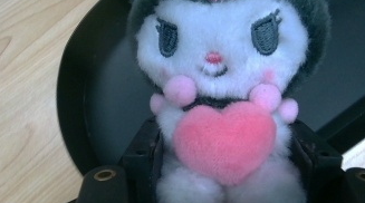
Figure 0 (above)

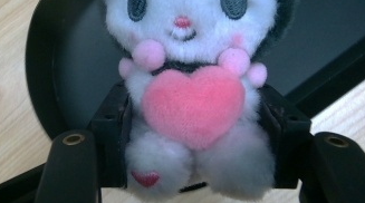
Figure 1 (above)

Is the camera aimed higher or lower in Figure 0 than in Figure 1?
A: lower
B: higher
B
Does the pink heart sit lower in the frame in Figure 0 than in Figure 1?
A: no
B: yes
B
